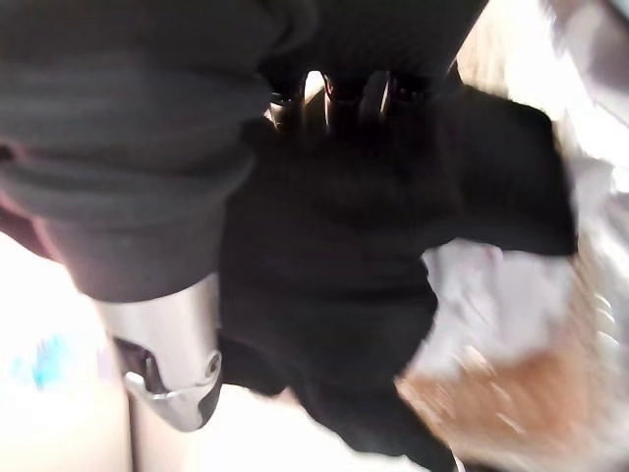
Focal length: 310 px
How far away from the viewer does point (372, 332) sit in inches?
Approximately 3.7 inches.
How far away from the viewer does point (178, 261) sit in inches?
Approximately 2.5 inches.
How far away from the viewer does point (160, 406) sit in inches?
Approximately 3.3 inches.
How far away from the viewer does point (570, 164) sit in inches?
Approximately 4.7 inches.
